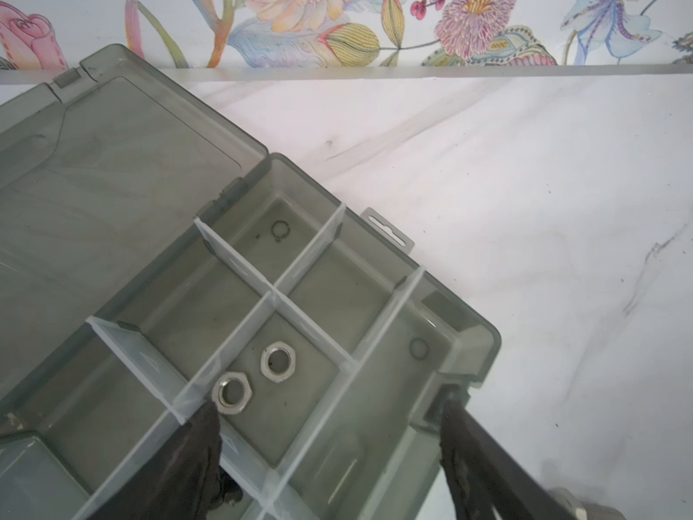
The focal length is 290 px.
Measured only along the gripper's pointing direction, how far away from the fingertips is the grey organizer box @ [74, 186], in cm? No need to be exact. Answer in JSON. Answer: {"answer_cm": 17}
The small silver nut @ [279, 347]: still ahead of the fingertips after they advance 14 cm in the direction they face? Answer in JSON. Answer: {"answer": false}
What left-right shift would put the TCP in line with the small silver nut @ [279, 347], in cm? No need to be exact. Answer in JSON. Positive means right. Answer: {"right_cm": -3}
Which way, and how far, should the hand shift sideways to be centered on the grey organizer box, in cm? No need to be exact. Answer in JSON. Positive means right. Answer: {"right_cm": -20}
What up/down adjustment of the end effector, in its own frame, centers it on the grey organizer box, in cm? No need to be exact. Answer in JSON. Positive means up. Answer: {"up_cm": 3}
